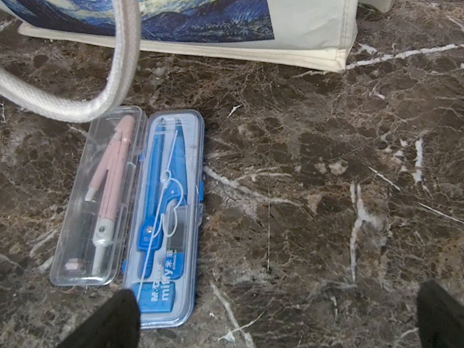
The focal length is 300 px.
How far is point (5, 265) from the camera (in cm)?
23.0
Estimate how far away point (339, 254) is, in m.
0.227
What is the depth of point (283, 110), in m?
0.283
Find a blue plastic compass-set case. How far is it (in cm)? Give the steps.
Position in the image: (159, 219)
Edge pixels: (66, 210), (200, 222)
Size in pixels = √((200 − 66)² + (222 − 210)²) = 135 px
Real size ≈ 11.0 cm
Distance = focal length × real size ÷ size in pixels = 300 × 11.0 ÷ 135 = 24.4 cm
